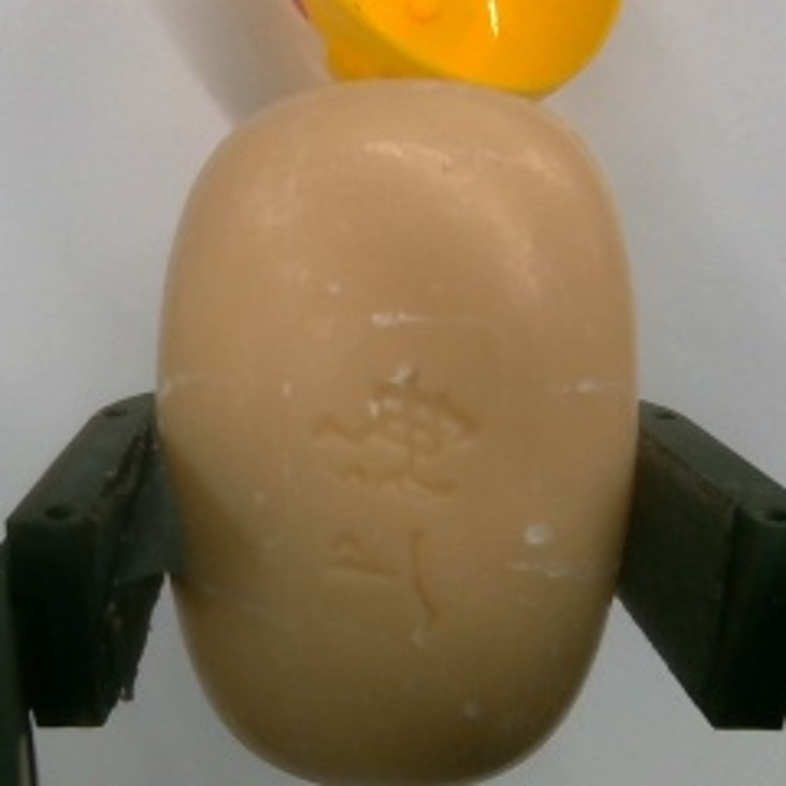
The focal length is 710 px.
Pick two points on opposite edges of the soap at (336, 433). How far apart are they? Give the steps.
Physical size ≈ 5.7 cm
Edge pixels: (158, 433), (636, 433)
Size in pixels = 636 - 158 = 478 px
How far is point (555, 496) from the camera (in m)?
0.08
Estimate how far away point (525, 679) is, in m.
0.08
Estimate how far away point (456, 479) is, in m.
0.08
